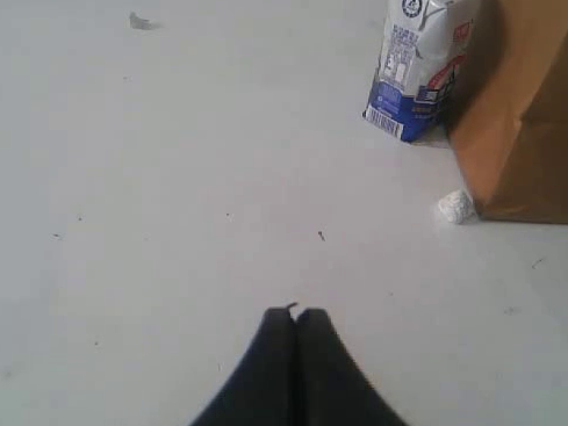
How far is the point at [131, 132] from where the picture was taken?
(A) 0.689 metres
(B) 1.253 metres
(C) 0.379 metres
(C)
depth check: the point at [426, 221] beyond the point at [99, 387]?
(A) No
(B) Yes
(B)
Could you estimate how far the point at [500, 349] is from the camera?
(A) 0.280 metres
(B) 0.166 metres
(A)
If you measured from the camera, how much farther would the point at [209, 128] be than the point at [349, 369]?
(A) 0.421 metres
(B) 0.592 metres
(C) 0.213 metres
(D) 0.299 metres
(D)
How far are the point at [426, 221] and the point at [99, 387] from each other?
(A) 0.318 metres
(B) 0.202 metres
(C) 0.501 metres
(D) 0.128 metres
(B)
